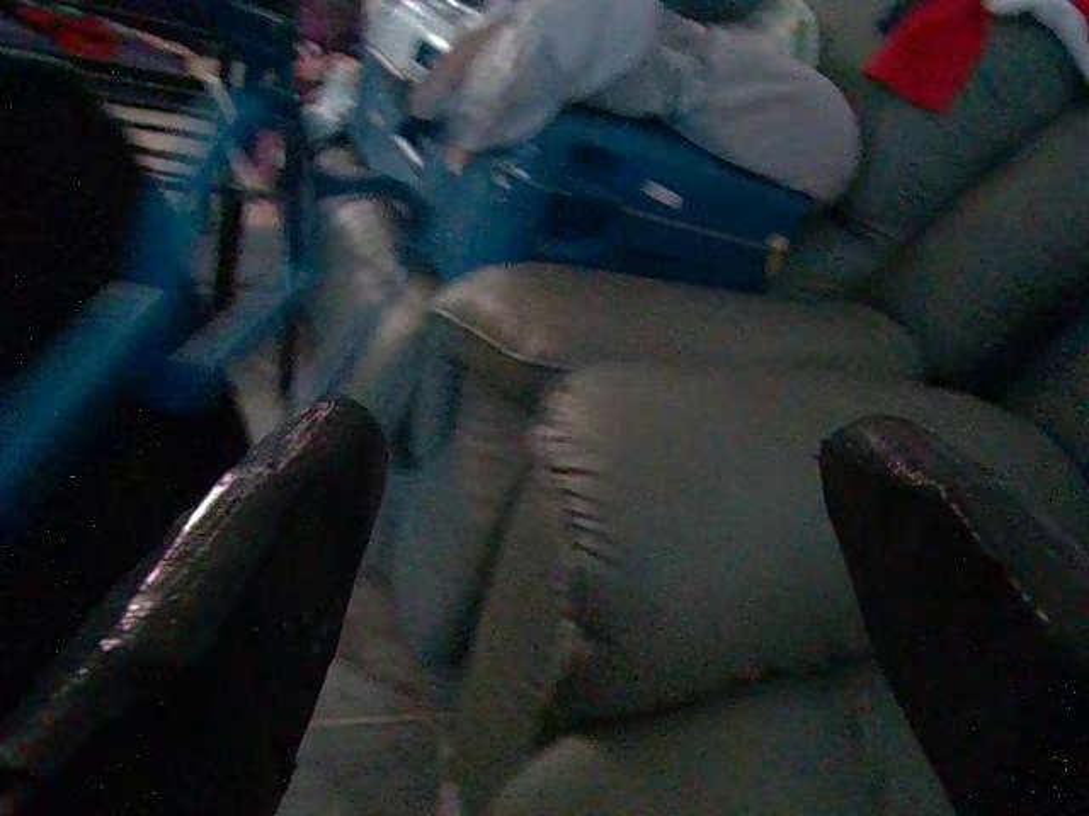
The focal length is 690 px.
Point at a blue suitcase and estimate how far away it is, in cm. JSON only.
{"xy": [606, 191], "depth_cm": 71.0}
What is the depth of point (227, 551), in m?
0.062
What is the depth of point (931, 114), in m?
0.887
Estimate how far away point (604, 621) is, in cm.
43.5
